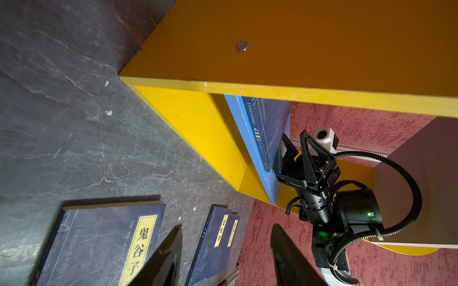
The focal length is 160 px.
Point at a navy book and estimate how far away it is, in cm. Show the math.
Location: (102, 247)
Edge pixels: (51, 243), (156, 243)
Apparent span = 156 - 51 = 105 px
Physical span ≈ 12.8 cm
Depth = focal length × physical span / apparent span = 160 × 12.8 / 105 = 19.5 cm
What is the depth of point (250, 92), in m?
0.113
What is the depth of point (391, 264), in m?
0.696
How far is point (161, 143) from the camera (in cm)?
25.3
